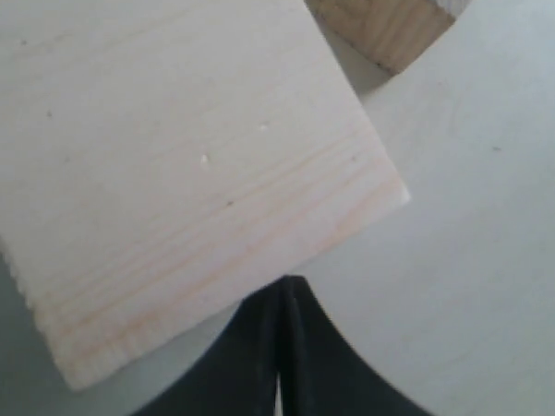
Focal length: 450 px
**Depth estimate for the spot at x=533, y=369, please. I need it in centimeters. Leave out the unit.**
18.3

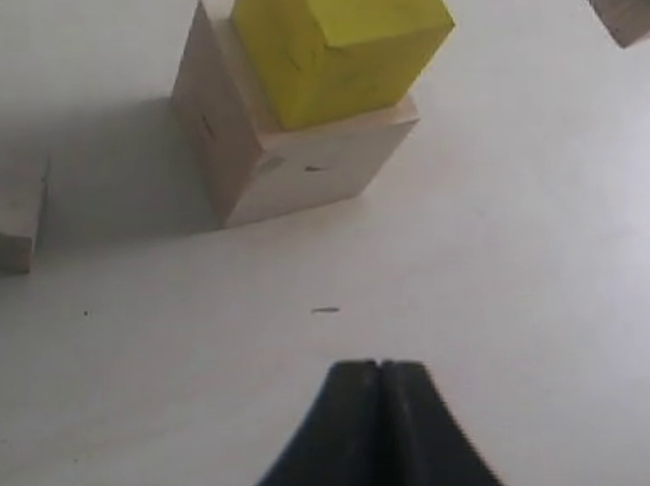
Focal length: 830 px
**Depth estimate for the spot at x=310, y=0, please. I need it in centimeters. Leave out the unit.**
29.6

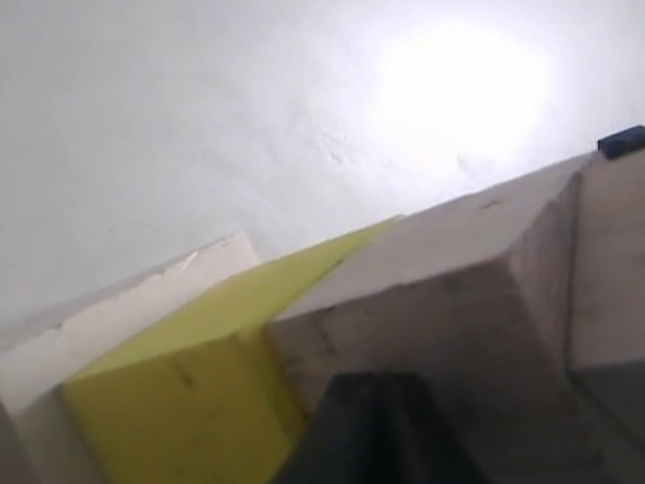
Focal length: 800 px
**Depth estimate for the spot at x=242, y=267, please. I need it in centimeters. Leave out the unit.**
21.7

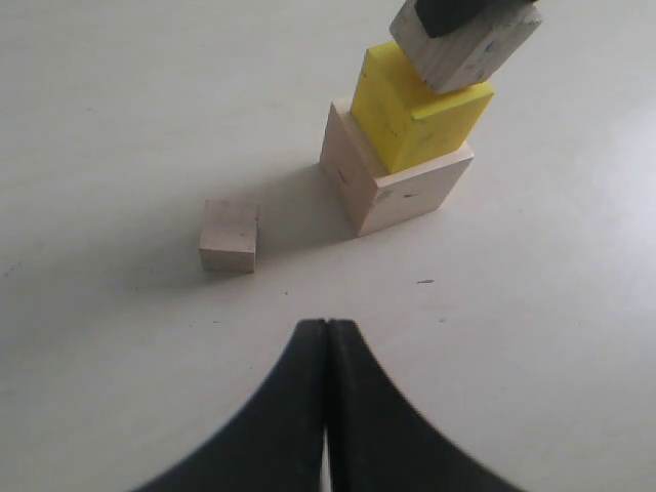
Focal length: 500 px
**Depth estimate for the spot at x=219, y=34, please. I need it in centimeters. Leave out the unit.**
49.3

